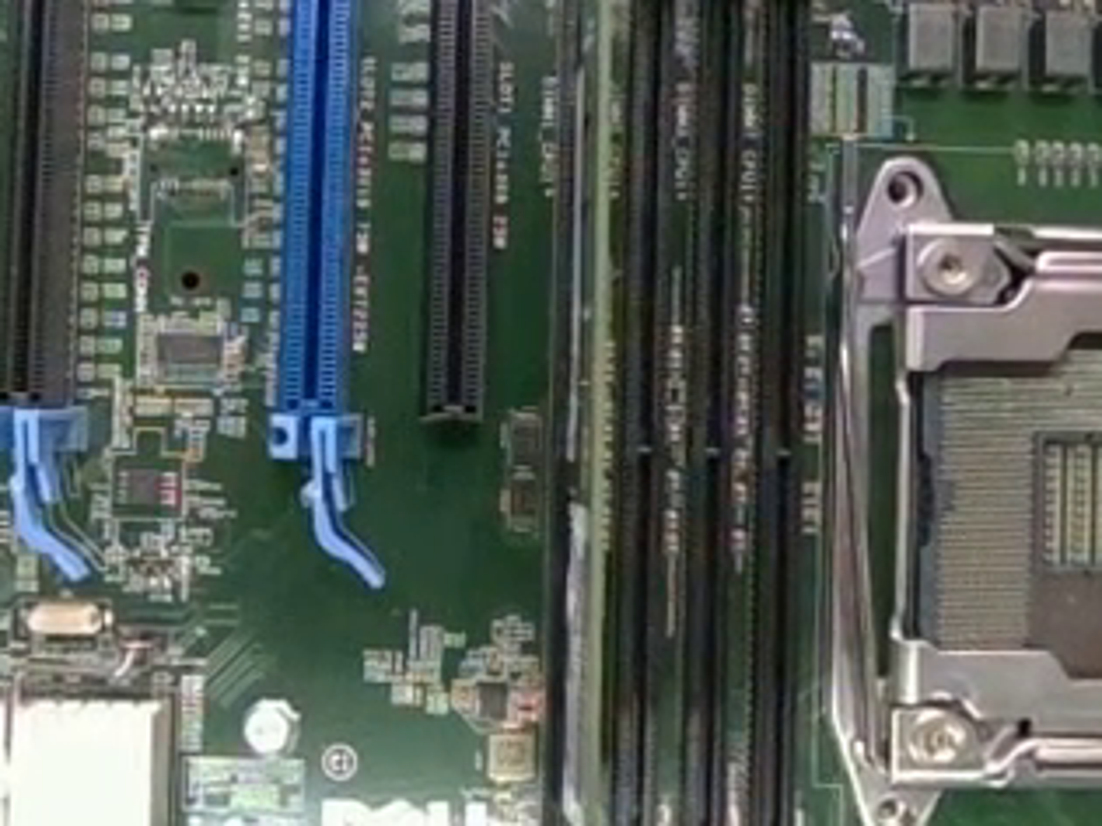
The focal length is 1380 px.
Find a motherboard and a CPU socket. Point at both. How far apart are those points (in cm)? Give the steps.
Motherboard: at (634, 183), depth ≈ 20.8 cm
CPU socket: at (1093, 586), depth ≈ 20.6 cm
Offset in the image plane ≈ 9.2 cm
Depth offset = 20.8 − 20.6 = 0.2 cm
Straight-line distance = √(offset in the image plane² + depth offset²) = √(9.2² + 0.2²) = 9.2 cm
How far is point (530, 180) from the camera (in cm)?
20.8
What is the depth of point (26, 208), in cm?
20.1
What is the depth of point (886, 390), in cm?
20.6
